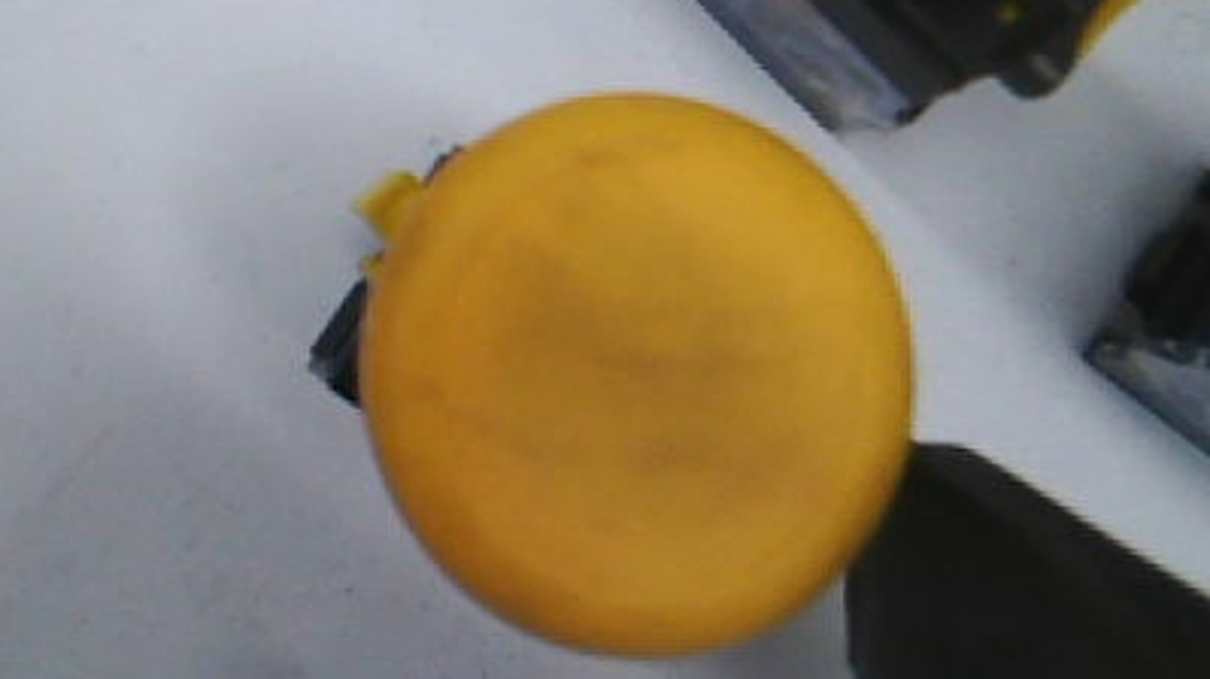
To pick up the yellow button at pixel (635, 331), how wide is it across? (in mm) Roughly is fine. 37 mm
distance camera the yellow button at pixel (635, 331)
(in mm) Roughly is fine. 99 mm
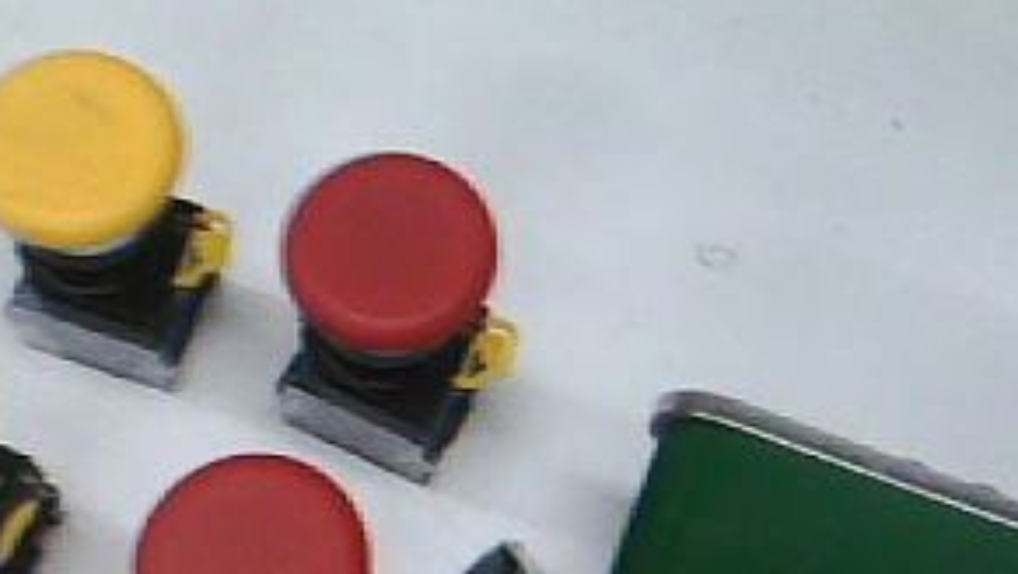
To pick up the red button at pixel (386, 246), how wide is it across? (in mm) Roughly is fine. 36 mm
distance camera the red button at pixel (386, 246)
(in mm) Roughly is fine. 295 mm
